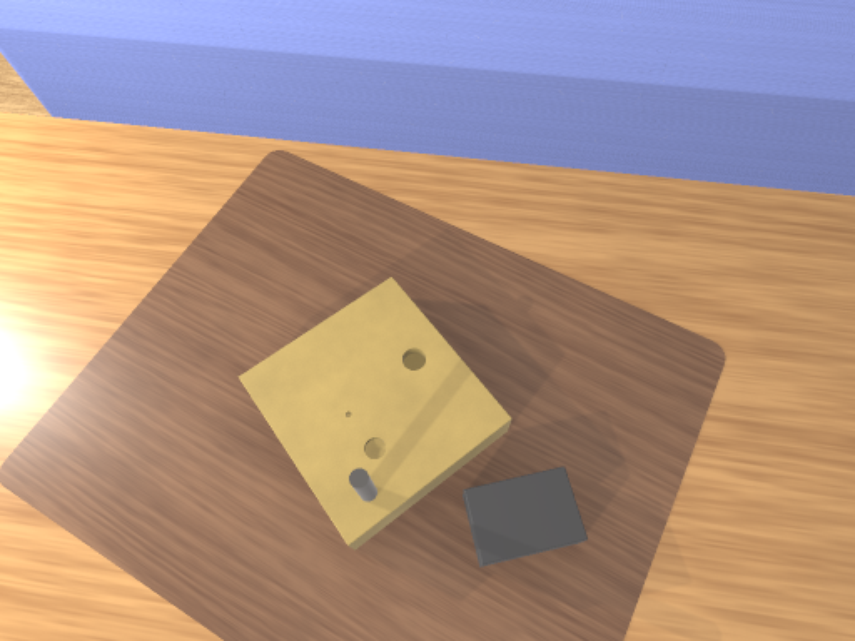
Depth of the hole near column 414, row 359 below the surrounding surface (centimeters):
1.0 cm
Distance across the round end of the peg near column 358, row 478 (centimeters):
1.2 cm
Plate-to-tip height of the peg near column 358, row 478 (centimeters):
5.1 cm
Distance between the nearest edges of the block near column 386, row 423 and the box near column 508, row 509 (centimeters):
1.7 cm
